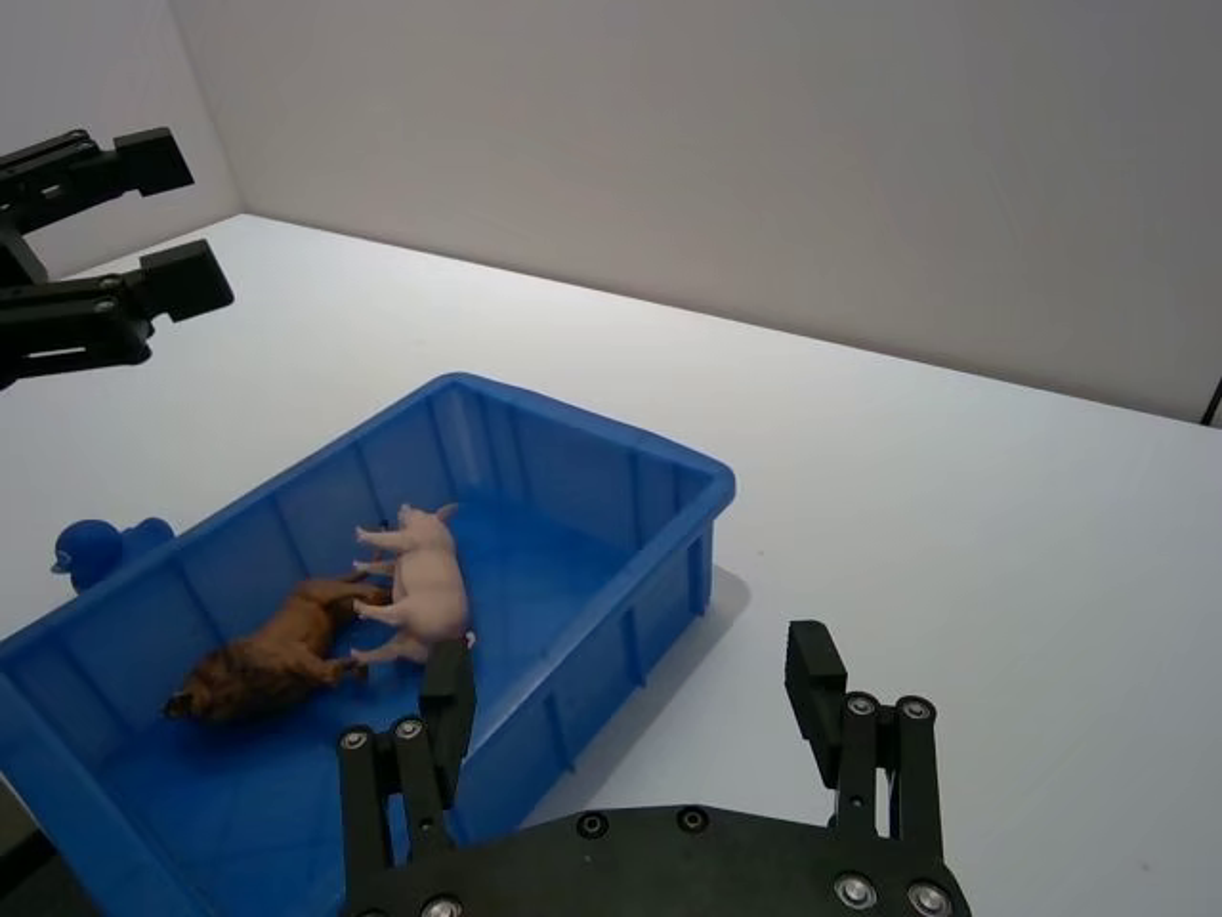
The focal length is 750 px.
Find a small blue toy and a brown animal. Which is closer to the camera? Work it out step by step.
Small blue toy: pixel (86, 551), depth ~ 36.1 cm
Brown animal: pixel (270, 661), depth ~ 30.4 cm
Compare the depths: 30.4 < 36.1
Answer: brown animal
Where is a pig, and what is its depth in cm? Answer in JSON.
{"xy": [430, 583], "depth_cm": 33.4}
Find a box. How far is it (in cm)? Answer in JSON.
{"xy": [592, 430], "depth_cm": 35.4}
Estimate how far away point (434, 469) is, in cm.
40.5
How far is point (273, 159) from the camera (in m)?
0.838
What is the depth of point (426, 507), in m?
0.405
